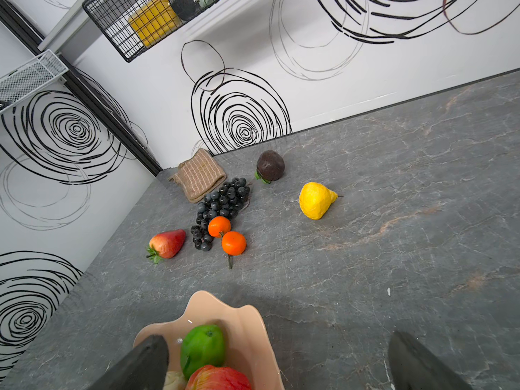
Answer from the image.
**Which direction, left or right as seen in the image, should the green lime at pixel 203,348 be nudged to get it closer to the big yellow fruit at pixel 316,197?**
right

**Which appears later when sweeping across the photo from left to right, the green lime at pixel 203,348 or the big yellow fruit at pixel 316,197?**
the big yellow fruit

